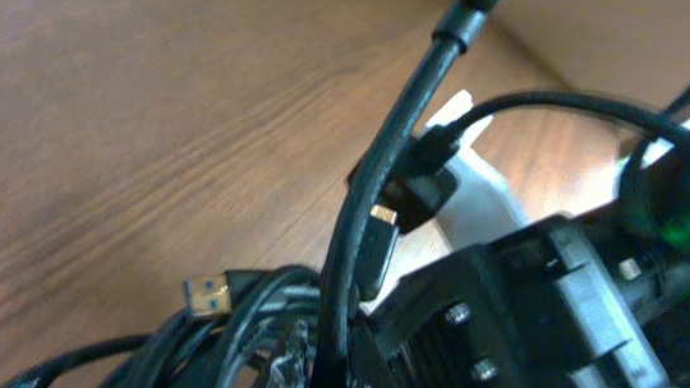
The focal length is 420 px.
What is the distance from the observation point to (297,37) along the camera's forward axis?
458 millimetres

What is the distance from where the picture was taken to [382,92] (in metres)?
0.479

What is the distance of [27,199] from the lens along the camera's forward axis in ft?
0.818

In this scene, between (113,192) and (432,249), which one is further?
(432,249)

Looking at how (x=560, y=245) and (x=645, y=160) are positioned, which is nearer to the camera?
(x=560, y=245)

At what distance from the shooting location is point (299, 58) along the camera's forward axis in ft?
1.451

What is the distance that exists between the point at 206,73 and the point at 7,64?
5.65 inches

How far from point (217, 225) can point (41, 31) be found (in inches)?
8.15

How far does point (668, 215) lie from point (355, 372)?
15.5cm

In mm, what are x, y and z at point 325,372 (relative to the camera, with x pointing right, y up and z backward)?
(-4, -37, -85)

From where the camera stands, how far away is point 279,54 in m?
0.430

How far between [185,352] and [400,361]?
0.080 meters

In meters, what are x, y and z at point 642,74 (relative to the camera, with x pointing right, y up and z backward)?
(0.503, 0.203, -0.710)

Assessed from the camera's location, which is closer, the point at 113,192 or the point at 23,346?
the point at 23,346

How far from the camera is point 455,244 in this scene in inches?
7.70

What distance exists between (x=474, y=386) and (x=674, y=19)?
2.508ft

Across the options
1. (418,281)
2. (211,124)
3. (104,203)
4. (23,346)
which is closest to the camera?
(418,281)

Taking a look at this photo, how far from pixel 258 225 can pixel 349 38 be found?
293 millimetres

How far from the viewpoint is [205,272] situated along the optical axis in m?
0.279

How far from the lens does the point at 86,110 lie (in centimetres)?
29.8

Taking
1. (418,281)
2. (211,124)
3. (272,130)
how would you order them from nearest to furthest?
(418,281)
(211,124)
(272,130)

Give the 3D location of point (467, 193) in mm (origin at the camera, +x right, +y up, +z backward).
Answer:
(54, 0, -187)

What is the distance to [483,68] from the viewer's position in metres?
0.634
